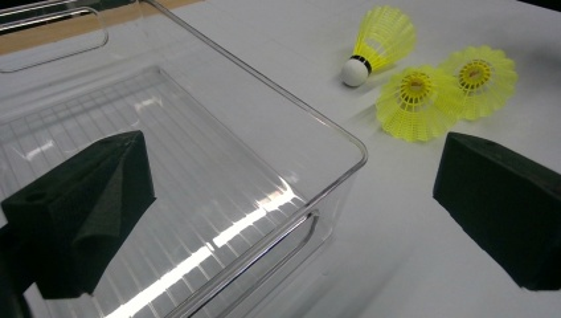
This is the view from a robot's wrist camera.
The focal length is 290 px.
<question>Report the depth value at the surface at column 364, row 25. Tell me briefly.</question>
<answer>Estimated at 11.5 inches.</answer>
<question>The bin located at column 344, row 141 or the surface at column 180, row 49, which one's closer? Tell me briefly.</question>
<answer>The bin located at column 344, row 141 sits closer.</answer>
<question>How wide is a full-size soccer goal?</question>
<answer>A full-size soccer goal is 7.32 metres wide between the posts.</answer>
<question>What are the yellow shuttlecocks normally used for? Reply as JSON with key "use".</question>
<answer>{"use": "playing badminton"}</answer>
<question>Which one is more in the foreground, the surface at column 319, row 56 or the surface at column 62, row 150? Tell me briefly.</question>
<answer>The surface at column 62, row 150 is nearer the lens.</answer>
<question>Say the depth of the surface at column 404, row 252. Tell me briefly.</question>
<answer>Somewhere near 7.2 inches.</answer>
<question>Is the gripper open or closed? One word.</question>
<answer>Open</answer>
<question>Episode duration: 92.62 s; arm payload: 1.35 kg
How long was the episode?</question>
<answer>The episode lasted 92.62 s.</answer>
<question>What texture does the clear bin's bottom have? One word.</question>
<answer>Ridged</answer>
